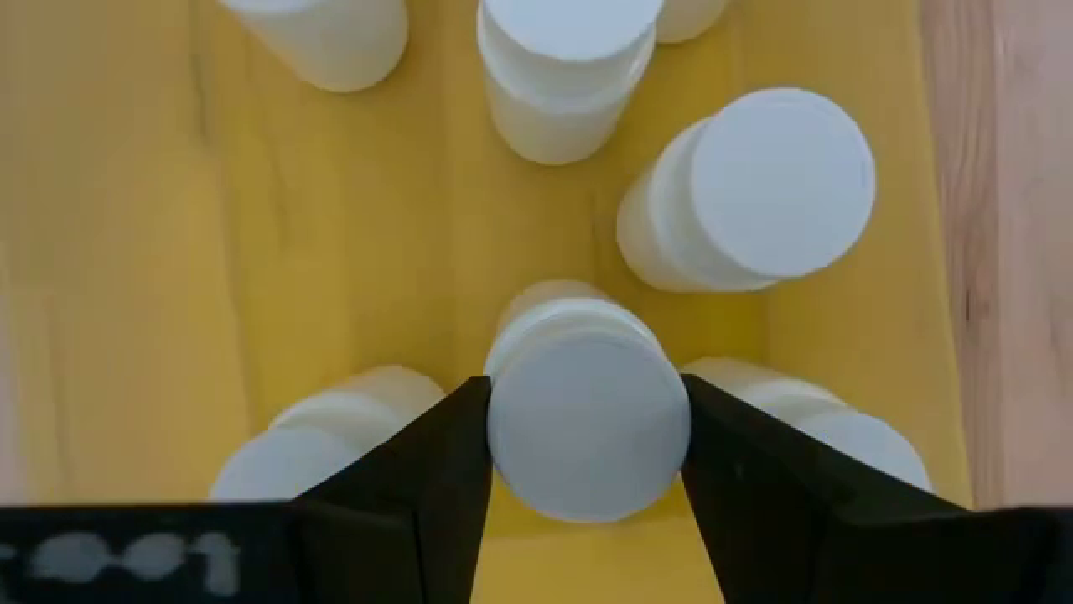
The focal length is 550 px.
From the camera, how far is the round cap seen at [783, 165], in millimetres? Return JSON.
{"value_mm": 99}
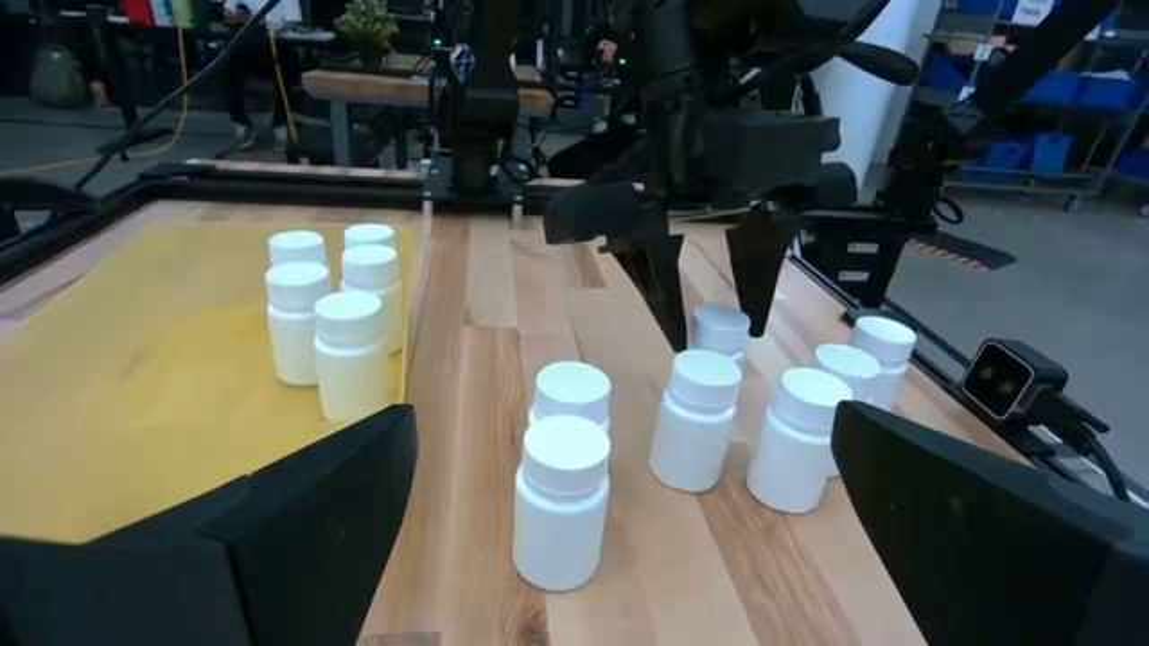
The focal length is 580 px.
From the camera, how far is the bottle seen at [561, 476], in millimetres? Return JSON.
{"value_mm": 226}
